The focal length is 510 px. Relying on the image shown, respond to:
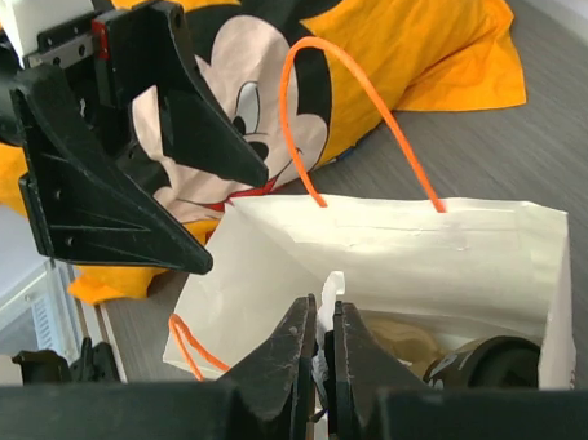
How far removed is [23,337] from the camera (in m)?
0.801

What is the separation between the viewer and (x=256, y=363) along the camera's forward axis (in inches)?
3.66

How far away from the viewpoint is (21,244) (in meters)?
0.821

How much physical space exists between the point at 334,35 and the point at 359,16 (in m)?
0.034

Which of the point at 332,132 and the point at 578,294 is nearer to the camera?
the point at 578,294

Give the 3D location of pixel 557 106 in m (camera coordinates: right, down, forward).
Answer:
(0.298, -0.129, 0.556)

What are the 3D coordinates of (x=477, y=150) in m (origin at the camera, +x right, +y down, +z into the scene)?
(0.213, -0.081, 0.578)

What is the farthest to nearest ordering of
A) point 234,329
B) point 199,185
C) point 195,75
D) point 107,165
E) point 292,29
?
point 199,185
point 292,29
point 234,329
point 195,75
point 107,165

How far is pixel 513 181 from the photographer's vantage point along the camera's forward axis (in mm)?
539

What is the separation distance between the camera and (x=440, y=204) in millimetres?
269

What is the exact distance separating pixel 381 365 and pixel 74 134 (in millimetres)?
199

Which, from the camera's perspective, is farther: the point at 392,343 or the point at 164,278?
the point at 164,278

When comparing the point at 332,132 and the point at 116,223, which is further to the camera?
the point at 332,132

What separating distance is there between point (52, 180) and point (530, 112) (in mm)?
510

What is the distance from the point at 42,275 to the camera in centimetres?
85.0

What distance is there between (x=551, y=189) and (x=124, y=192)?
440mm

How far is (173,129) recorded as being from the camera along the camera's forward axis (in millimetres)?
346

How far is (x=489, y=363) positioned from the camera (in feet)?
1.112

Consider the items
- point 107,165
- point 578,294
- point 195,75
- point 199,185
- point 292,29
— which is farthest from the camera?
point 199,185

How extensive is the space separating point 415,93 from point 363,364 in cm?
60.2

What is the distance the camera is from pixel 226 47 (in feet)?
1.756

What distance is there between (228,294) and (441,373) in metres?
0.181

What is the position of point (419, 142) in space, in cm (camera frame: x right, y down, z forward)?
(15.5, -9.5, 62.0)
